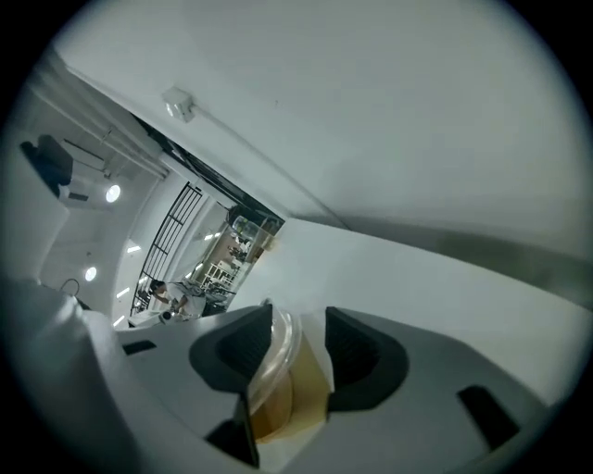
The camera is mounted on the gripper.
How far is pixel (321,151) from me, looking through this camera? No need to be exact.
approx. 20 cm
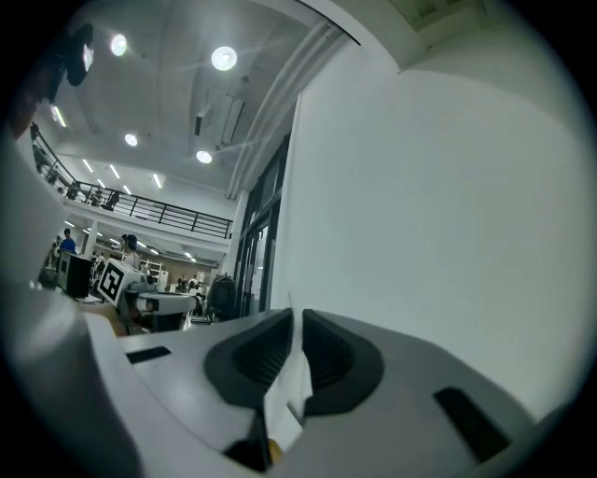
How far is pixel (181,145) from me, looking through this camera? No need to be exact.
approx. 373 cm
